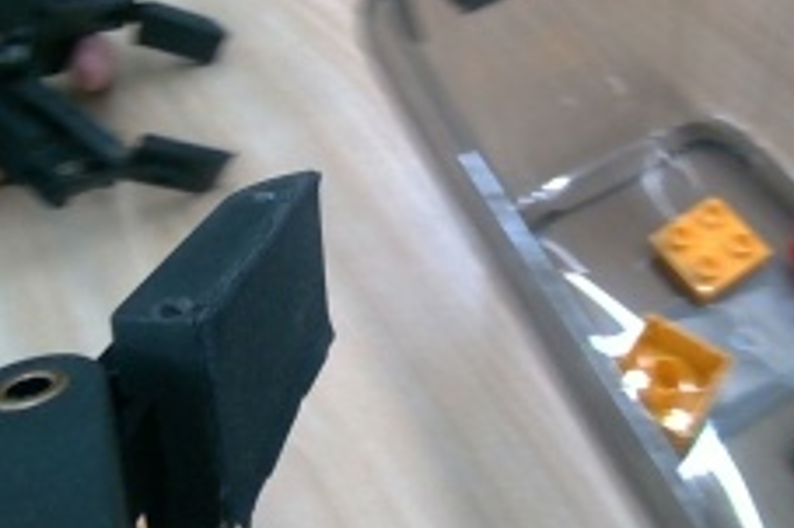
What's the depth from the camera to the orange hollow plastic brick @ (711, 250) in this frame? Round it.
0.28 m
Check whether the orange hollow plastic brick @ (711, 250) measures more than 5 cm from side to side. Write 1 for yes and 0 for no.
0
